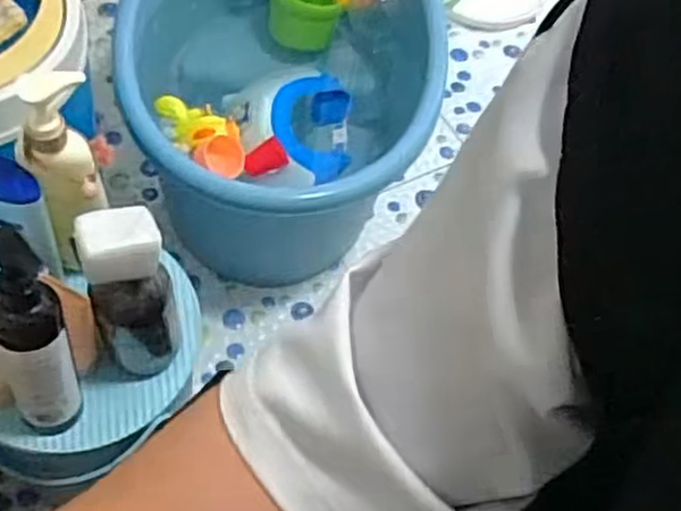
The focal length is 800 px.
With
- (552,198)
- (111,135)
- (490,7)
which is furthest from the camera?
(490,7)

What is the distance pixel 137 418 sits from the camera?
75.0cm

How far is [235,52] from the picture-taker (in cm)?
124.4

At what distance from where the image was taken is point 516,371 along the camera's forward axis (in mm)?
306

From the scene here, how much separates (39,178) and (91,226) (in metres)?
0.093

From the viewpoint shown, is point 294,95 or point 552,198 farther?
point 294,95

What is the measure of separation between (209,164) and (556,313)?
0.720 metres

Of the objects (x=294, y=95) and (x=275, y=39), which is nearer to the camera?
(x=294, y=95)

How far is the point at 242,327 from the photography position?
3.775ft

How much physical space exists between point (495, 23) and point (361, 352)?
1313 mm

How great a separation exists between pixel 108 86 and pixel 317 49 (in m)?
0.395

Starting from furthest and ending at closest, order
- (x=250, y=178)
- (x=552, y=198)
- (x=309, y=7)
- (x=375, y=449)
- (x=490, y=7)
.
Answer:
(x=490, y=7) → (x=309, y=7) → (x=250, y=178) → (x=375, y=449) → (x=552, y=198)

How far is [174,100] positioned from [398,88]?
35.2cm

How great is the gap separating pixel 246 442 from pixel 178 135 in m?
0.683

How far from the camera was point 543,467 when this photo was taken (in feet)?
1.160

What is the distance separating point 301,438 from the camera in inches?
14.16

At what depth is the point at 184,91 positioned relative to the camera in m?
1.215

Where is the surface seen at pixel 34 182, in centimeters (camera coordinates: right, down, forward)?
(-25.9, -6.2, 66.8)

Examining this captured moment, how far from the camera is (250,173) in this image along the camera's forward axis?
0.982m

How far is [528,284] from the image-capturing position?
0.990ft

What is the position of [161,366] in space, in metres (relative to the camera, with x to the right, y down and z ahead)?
(-0.173, 0.107, 0.768)

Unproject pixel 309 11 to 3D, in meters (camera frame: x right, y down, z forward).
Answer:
(-0.046, -0.351, 1.174)

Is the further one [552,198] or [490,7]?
[490,7]
